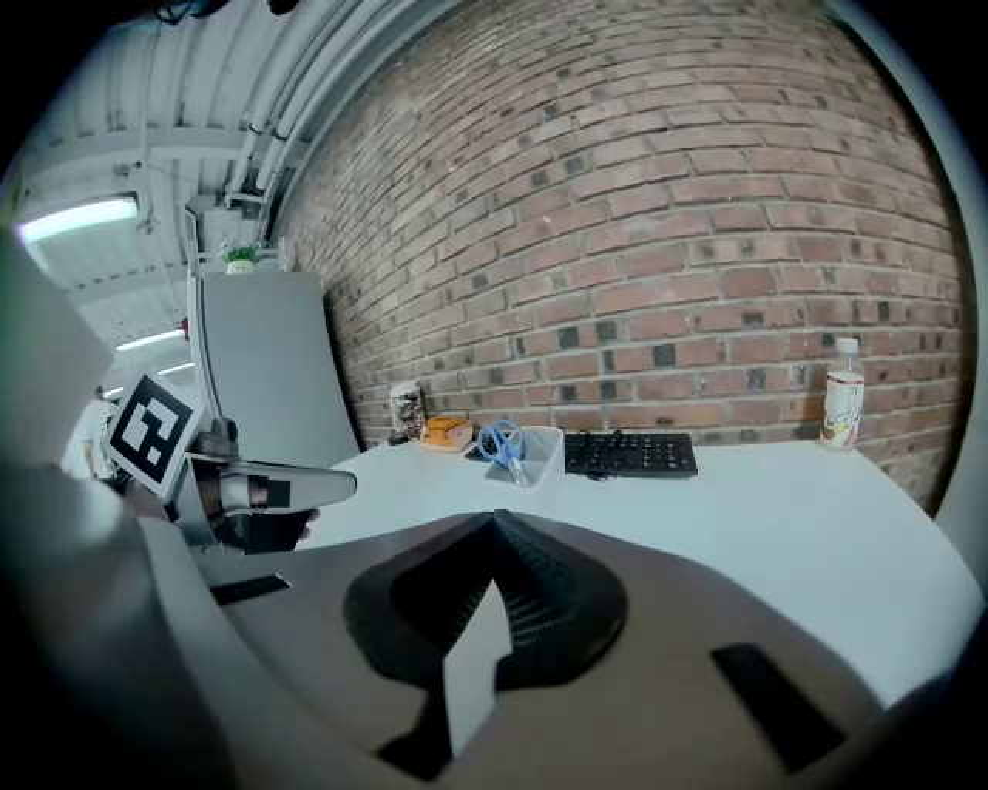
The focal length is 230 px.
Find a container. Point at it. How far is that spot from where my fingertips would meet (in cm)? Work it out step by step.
Where the fingertips would meet: pixel (481, 506), depth ≈ 10.7 cm
Container: pixel (406, 395), depth ≈ 66.1 cm
Forward = object depth − fingertip depth = 66.1 − 10.7 = 55.4 cm
Right of the fingertips ≈ -25.4 cm
Down from the fingertips ≈ -5.7 cm
Straight-line distance = √(forward² + right² + down²) = √(55.4² + (-25.4)² + (-5.7)²) = 61.2 cm
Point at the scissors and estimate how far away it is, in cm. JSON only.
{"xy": [510, 448], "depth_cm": 34.5}
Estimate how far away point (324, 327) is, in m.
0.840
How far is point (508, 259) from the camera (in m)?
0.467
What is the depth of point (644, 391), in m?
0.402
